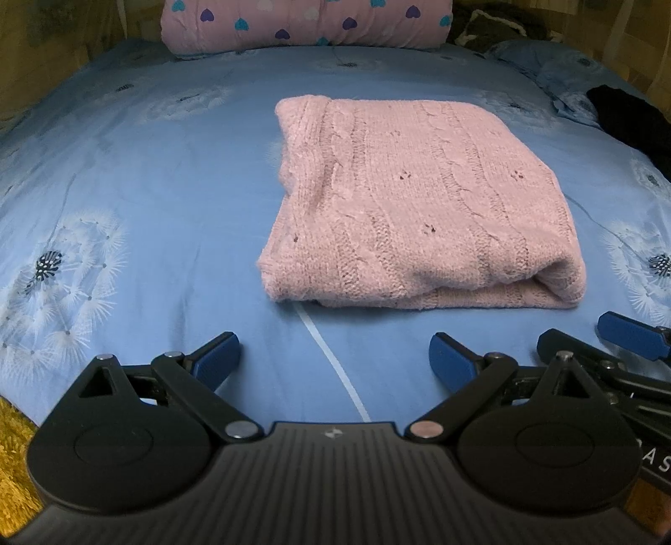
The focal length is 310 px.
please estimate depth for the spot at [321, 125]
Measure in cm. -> 19.9 cm
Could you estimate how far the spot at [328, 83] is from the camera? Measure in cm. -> 48.0 cm
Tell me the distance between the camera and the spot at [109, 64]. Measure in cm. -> 86.6 cm
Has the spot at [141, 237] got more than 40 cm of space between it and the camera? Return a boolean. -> false
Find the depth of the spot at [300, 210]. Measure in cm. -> 16.6 cm
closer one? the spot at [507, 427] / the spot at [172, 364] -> the spot at [507, 427]
